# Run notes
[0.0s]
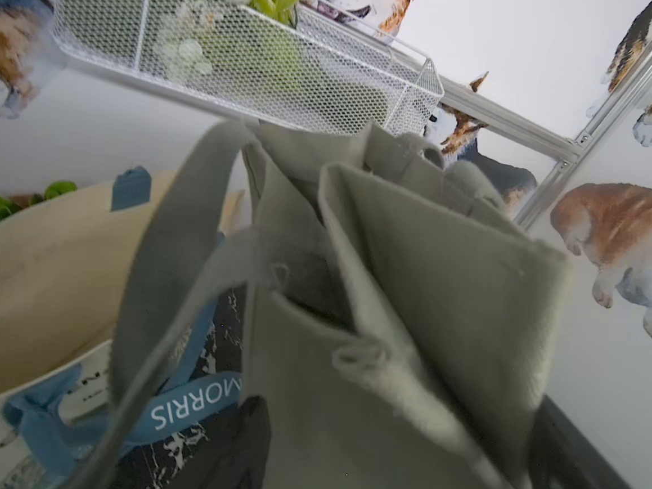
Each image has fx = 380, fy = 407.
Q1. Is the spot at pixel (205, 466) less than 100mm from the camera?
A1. Yes.

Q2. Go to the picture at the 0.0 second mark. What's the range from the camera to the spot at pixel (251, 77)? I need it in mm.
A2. 406mm.

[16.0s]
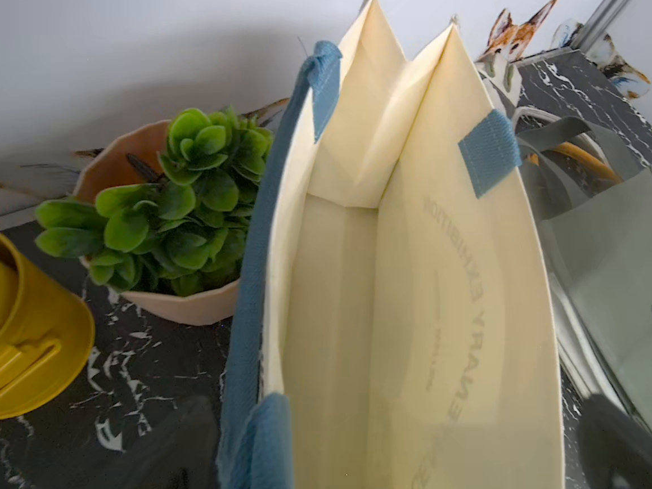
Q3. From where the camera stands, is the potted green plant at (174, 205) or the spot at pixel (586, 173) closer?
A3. The potted green plant at (174, 205).

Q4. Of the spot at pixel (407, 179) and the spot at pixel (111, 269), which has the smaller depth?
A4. The spot at pixel (111, 269).

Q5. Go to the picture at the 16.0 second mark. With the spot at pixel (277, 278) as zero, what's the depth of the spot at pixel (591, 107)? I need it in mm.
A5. 434mm.

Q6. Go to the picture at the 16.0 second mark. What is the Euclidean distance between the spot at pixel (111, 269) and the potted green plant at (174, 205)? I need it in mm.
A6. 51mm.

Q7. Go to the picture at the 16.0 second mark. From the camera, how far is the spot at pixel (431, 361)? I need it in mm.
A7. 251mm.

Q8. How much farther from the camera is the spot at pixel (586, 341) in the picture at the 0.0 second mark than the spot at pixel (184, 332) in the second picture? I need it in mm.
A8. 286mm.

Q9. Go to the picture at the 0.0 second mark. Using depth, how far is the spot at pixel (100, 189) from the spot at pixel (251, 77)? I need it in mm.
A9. 175mm.

